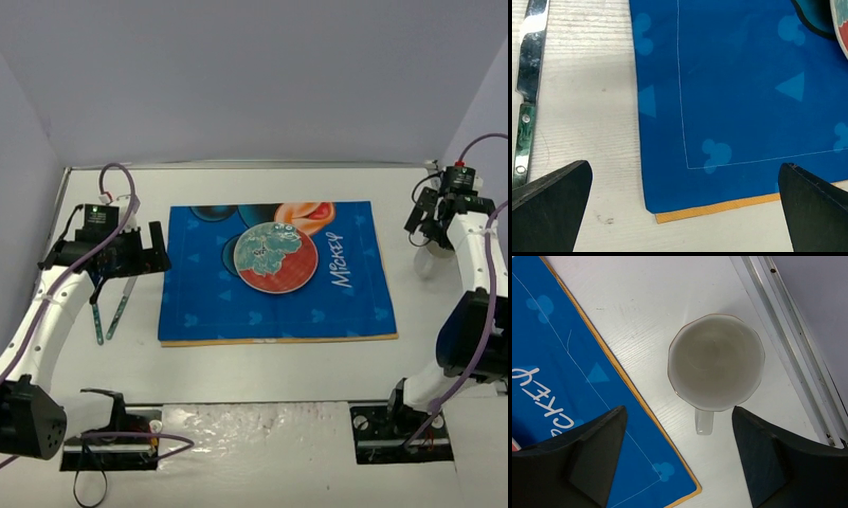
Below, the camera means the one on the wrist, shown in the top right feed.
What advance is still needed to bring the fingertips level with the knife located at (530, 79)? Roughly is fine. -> The forward offset of the knife located at (530, 79) from the gripper's fingertips along the approach axis is 5 inches.
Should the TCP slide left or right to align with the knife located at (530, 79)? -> With respect to the fingers, the knife located at (530, 79) is located on the left.
